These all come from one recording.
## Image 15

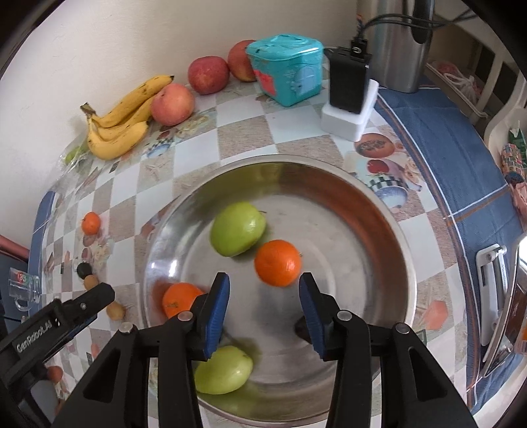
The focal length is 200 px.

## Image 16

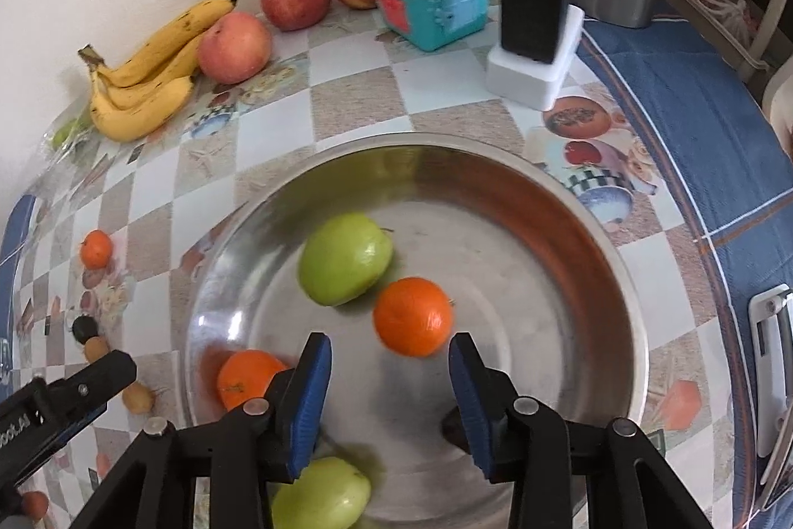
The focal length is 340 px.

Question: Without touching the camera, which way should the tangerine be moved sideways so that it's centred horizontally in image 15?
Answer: Right

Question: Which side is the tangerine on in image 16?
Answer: Left

